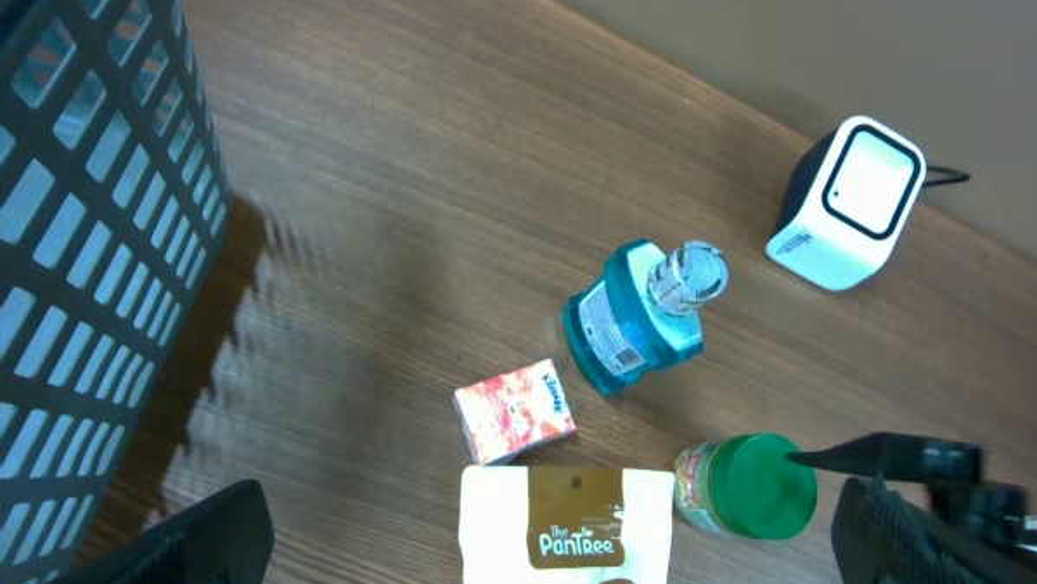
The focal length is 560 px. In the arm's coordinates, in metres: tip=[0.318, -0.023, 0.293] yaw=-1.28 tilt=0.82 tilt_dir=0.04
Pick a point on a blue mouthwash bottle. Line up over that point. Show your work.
Blue mouthwash bottle: at (632, 319)
Where the gripper would land: (432, 503)
Error right in the image ≈ 0.096 m
Error up in the image ≈ 0.101 m
Image right, in the arm's axes = (cos(yaw), sin(yaw)) = (cos(-1.28), sin(-1.28)) = (0.287, -0.958)
Image up, in the arm's axes = (-sin(yaw), cos(yaw)) = (0.958, 0.287)
Move = error right * image right + error up * image up = 0.096 * (0.287, -0.958) + 0.101 * (0.958, 0.287) = (0.124, -0.063) m
New position = tip + move = (0.318, -0.023) + (0.124, -0.063) = (0.442, -0.086) m
Distance to move = sqrt(0.124^2 + (-0.063)^2) = 0.139 m
Lined up before the move (within 0.02 m)? 0.139 >= 0.02, so no
